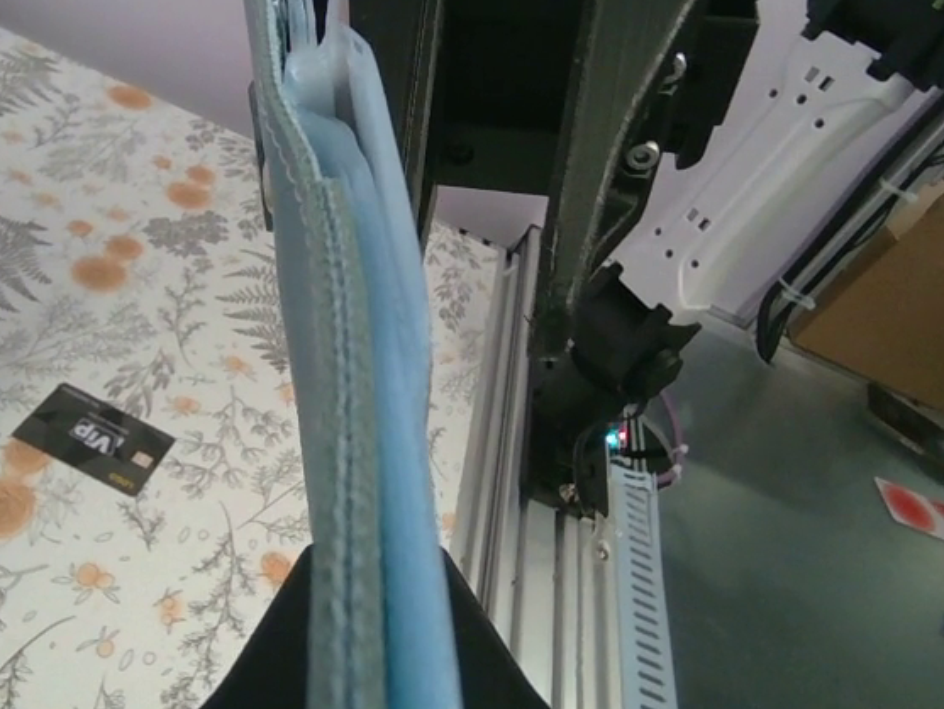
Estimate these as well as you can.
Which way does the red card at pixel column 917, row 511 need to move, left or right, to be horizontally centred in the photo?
Left
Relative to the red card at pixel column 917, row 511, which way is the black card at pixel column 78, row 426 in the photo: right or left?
Left
